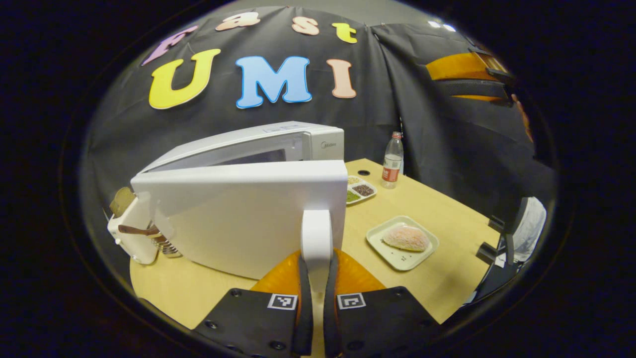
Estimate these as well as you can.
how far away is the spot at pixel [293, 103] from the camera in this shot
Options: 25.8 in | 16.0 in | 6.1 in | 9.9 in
25.8 in
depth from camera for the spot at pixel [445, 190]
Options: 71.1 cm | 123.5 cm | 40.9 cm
71.1 cm
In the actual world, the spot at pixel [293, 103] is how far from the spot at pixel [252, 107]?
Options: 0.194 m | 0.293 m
0.194 m
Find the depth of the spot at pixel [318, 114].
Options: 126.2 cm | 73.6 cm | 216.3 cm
73.6 cm
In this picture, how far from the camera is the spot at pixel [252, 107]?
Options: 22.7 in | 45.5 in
22.7 in
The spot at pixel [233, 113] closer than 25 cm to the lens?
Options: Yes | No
No
